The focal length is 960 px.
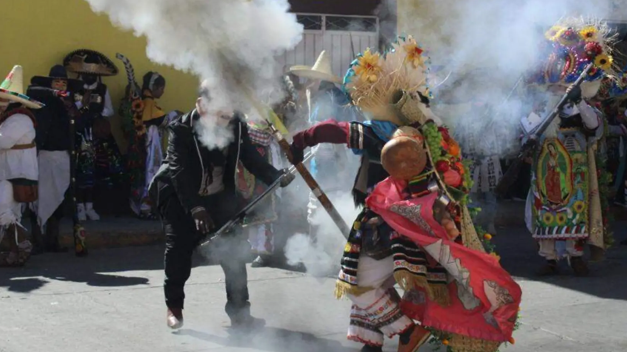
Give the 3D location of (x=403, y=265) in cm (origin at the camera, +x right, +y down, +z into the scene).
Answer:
(51, 51, 549)

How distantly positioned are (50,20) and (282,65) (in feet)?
9.65

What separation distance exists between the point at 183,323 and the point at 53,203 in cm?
371

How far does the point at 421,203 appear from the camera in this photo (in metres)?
5.49

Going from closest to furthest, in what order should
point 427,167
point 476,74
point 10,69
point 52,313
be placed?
point 427,167 → point 52,313 → point 476,74 → point 10,69

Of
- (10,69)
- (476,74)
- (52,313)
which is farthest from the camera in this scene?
(10,69)

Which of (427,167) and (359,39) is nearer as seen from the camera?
(427,167)

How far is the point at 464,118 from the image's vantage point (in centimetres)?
984

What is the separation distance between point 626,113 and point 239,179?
515cm

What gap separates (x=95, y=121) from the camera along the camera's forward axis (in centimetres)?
1149

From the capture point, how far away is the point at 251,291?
809 cm

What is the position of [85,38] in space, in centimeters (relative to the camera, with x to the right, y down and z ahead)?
(-282, -170, 1189)

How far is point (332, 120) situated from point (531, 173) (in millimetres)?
3746

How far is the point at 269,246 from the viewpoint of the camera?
31.0 feet

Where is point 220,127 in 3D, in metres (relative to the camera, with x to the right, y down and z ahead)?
(-0.63, -0.33, 6.57)

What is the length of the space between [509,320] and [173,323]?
7.77 ft

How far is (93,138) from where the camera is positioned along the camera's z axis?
456 inches

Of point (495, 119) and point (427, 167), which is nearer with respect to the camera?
point (427, 167)

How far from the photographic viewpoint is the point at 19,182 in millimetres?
9185

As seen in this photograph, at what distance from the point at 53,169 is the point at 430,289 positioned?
5.68 metres

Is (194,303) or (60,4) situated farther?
(60,4)

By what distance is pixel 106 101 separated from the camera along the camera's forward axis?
38.8 ft

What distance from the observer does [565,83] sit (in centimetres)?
857
